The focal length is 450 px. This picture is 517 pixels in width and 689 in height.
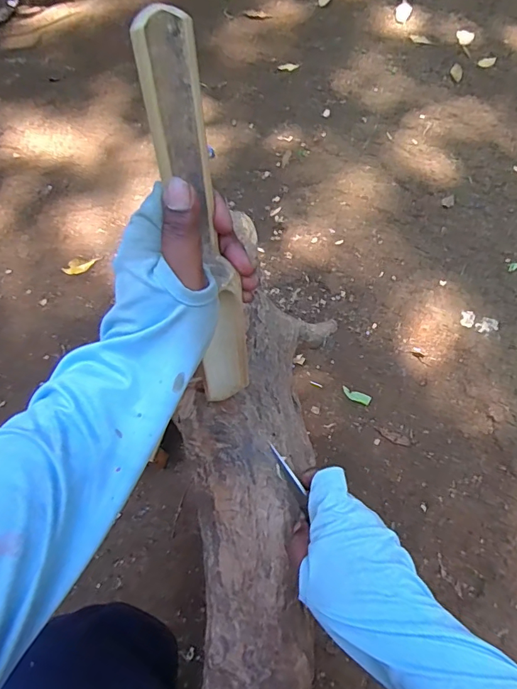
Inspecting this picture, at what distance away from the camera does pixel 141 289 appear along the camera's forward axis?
0.258 metres

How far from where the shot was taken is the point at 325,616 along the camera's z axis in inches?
13.29

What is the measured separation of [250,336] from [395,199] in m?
1.003

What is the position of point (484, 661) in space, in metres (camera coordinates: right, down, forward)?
(0.150, 0.211, 0.302)

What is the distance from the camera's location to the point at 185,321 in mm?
259

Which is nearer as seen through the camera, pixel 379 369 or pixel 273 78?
pixel 379 369

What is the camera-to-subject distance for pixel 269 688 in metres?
0.399

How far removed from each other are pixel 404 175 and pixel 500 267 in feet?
1.282

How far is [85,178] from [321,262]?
807 millimetres

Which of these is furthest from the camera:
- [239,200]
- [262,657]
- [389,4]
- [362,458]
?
[389,4]

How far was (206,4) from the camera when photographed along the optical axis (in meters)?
1.713

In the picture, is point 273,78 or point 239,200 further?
point 273,78

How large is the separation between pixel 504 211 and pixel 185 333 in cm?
133.1

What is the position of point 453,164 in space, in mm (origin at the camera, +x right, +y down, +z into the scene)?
(594, -549, 1357)

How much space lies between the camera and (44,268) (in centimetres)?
121.5

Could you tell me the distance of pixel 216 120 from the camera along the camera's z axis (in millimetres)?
1445

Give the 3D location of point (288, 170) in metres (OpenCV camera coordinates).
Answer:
(0.090, -0.529, 1.349)

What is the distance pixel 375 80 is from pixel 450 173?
472 millimetres

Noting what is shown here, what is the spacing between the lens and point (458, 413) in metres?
1.049

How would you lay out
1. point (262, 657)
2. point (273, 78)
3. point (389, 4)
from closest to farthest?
point (262, 657) → point (273, 78) → point (389, 4)

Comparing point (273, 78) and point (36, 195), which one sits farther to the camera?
point (273, 78)

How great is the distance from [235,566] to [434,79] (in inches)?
67.67

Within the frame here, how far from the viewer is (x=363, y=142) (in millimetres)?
1387
